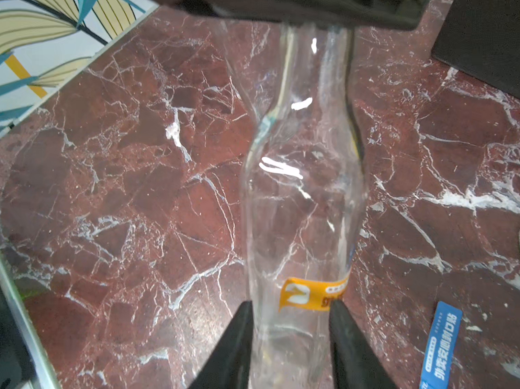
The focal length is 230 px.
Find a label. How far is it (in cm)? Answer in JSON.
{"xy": [445, 326], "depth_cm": 20.8}
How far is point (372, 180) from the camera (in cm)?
26.2
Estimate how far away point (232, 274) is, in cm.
24.8
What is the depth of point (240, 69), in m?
0.34
